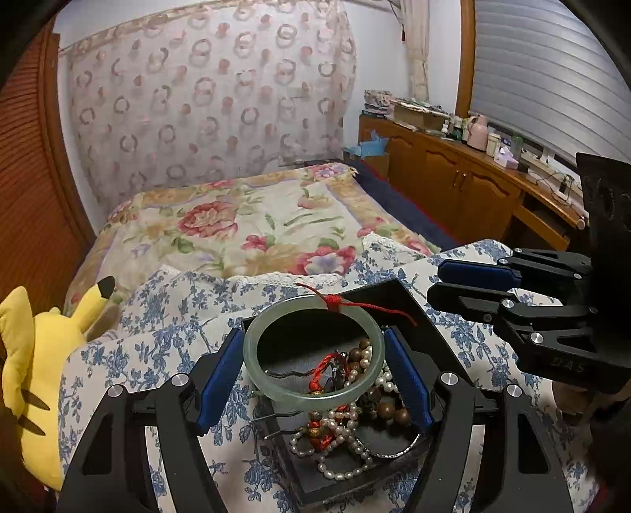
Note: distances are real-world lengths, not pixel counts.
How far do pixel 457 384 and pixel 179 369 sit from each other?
8.43 inches

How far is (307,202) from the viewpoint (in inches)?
39.14

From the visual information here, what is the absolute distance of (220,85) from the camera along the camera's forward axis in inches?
50.35

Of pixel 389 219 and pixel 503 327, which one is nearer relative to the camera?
pixel 503 327

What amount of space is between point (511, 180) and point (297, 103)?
1.580 meters

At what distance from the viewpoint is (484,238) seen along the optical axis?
114.4cm

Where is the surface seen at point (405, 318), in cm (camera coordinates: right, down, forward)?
(7.3, 4.1, 18.6)

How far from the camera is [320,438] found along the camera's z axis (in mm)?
131

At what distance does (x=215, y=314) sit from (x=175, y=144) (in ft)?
5.296

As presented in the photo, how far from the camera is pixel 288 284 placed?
2.011ft

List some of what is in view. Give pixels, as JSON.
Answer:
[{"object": "pale green bangle", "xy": [276, 388]}]

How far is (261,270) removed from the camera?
659 mm

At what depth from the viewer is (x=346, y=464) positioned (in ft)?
0.430

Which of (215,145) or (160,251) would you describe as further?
(215,145)

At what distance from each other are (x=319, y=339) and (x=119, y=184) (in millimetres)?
2067

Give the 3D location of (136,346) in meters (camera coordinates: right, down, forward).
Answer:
(-0.184, 0.080, 0.190)

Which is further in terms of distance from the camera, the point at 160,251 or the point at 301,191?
the point at 301,191

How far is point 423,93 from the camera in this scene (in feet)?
4.766
